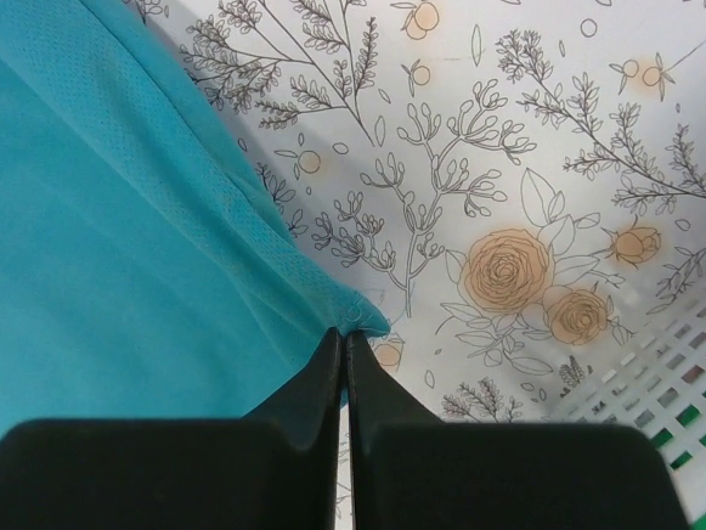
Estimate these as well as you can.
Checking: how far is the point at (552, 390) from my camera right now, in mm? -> Roughly 226 millimetres
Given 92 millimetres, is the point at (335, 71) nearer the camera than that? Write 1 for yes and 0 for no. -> 0
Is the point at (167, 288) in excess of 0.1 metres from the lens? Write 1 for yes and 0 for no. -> 1
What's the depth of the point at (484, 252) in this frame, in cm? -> Roughly 20.6 centimetres
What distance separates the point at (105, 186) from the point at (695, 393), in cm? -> Roughly 22.4 centimetres
